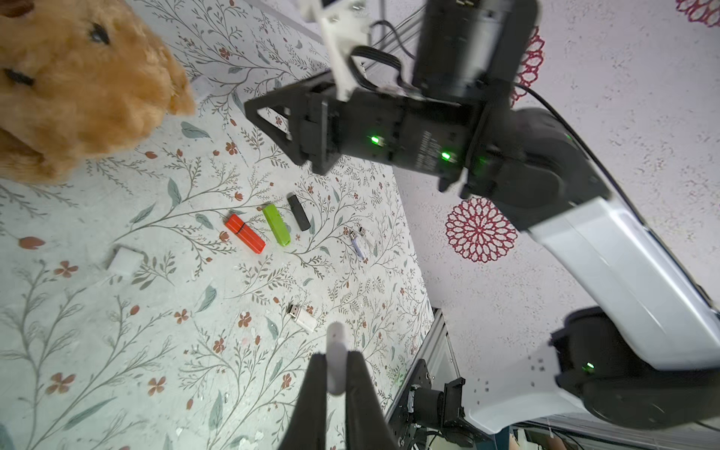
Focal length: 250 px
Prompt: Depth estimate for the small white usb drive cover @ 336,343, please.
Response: 0.089 meters

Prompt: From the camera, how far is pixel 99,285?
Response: 0.199 meters

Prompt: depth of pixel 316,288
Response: 0.375 meters

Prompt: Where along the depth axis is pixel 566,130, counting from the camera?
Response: 0.176 meters

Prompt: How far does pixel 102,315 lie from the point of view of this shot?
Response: 0.197 meters

